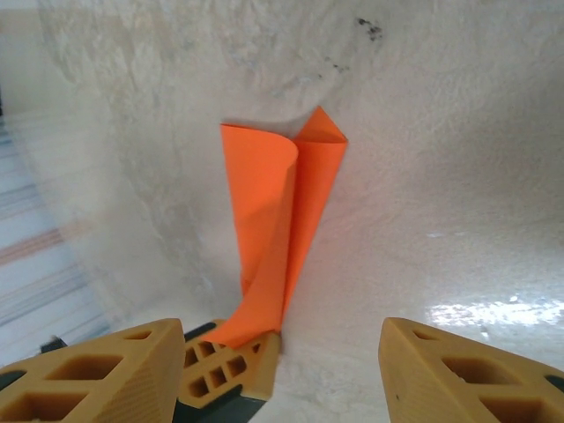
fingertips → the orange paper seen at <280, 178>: 8.5 cm.
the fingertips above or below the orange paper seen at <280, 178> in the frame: Below.
